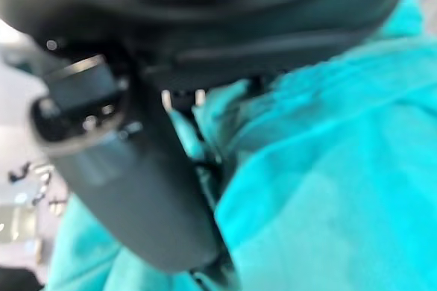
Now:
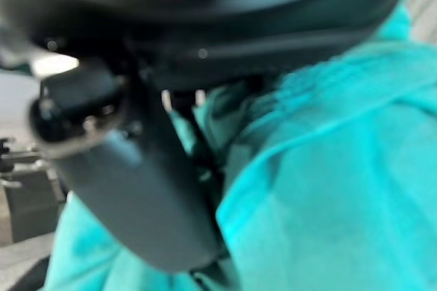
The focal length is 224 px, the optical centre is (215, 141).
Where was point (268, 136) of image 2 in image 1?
moved
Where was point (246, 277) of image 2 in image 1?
moved
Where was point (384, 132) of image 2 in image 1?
moved
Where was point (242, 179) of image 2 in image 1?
moved
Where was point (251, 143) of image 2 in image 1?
moved
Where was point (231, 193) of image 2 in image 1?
moved
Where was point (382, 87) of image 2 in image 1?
moved
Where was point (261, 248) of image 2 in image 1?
moved
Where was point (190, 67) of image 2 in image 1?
on the gripper
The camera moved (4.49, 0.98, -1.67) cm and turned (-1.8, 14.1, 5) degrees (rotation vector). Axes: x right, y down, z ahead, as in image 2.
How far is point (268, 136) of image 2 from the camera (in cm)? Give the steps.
In image 1: it moved, so can't triangulate
Depth ≈ 8.8 cm
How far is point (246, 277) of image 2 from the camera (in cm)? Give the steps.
In image 1: it moved, so can't triangulate
Depth ≈ 8.3 cm
